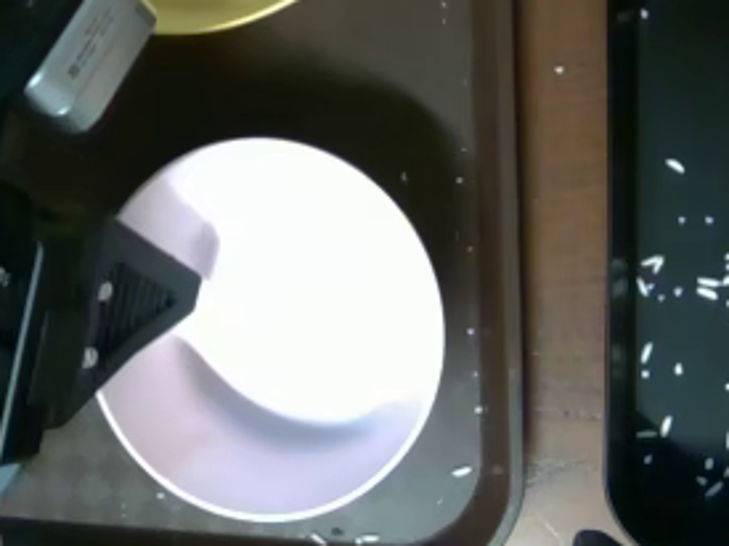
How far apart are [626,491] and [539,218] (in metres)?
0.09

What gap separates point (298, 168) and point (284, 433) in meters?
0.10

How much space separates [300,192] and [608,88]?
104 millimetres

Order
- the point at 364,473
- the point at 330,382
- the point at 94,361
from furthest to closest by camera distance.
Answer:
1. the point at 330,382
2. the point at 364,473
3. the point at 94,361

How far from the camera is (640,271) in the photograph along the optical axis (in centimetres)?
28.5

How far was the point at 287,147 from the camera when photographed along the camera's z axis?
280 mm

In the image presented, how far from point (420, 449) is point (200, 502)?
0.257ft

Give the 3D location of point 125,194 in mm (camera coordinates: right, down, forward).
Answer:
(-93, -30, 327)

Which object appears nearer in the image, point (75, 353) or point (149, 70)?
point (75, 353)

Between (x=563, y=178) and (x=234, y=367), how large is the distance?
0.13m

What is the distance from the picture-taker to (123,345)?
263 mm

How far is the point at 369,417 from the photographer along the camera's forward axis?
0.30 metres

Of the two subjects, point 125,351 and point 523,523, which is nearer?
point 125,351

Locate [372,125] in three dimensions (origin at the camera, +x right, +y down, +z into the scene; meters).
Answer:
(0.002, -0.051, 0.304)

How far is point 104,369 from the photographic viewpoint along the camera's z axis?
254mm

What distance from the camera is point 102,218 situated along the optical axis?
23.1 cm

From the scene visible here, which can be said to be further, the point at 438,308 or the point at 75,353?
the point at 438,308

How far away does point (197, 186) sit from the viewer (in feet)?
0.96

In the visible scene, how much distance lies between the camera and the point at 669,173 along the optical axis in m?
0.28

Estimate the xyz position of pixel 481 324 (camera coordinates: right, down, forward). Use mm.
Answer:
(38, 18, 297)

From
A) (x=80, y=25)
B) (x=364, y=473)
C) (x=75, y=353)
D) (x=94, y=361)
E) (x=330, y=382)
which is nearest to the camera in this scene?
(x=80, y=25)

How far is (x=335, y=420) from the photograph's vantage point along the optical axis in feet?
1.00

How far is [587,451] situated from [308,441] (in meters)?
0.09
